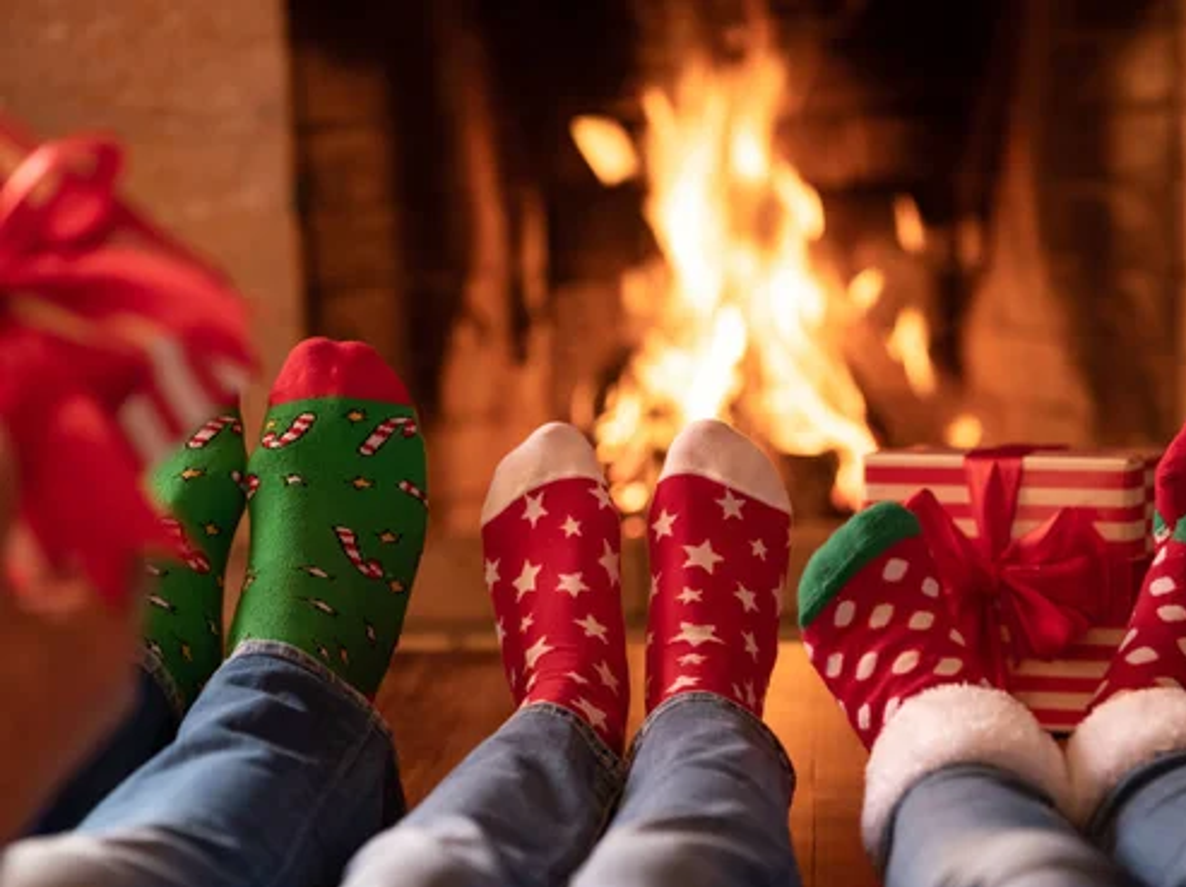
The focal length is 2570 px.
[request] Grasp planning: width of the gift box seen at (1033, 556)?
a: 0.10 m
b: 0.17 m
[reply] b
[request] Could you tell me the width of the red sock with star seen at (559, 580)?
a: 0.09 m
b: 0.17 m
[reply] a
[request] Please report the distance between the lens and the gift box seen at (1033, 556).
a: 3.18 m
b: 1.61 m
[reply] b
